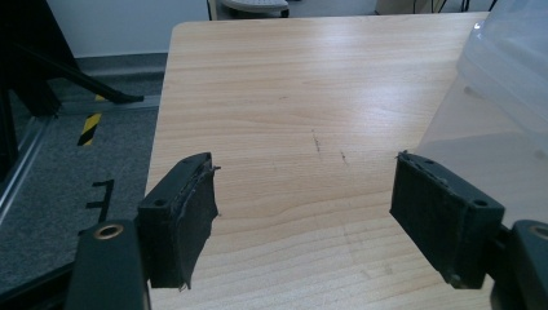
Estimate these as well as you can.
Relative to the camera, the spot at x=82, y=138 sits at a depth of 1.07 m.
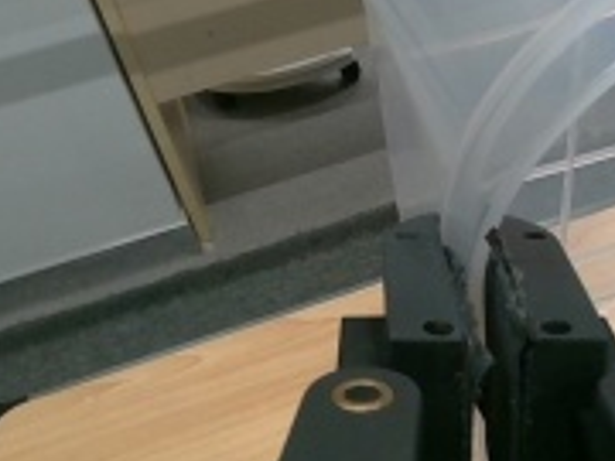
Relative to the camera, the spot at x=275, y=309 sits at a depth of 1.38 m.
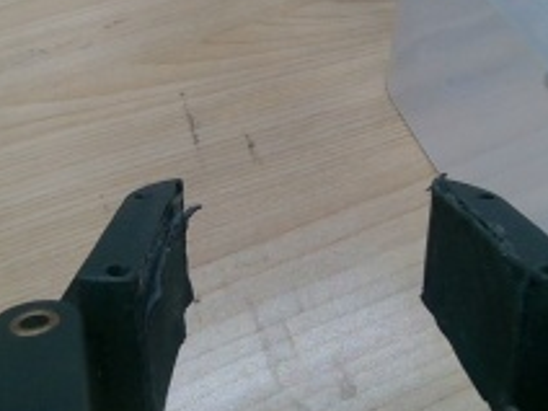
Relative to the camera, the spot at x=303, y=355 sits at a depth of 0.19 m.
